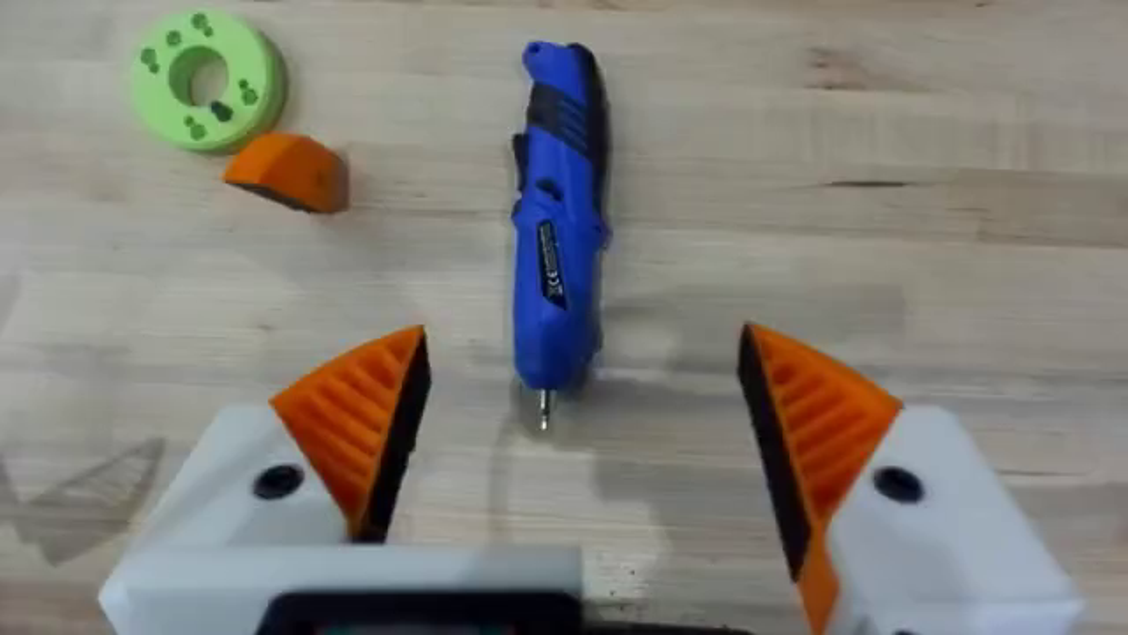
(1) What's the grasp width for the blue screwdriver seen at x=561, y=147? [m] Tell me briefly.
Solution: Somewhere near 0.052 m.
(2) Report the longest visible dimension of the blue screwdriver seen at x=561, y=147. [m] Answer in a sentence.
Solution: I'd put the blue screwdriver seen at x=561, y=147 at 0.197 m.
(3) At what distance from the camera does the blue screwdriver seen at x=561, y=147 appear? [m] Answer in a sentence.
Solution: It's roughly 0.368 m from the lens.
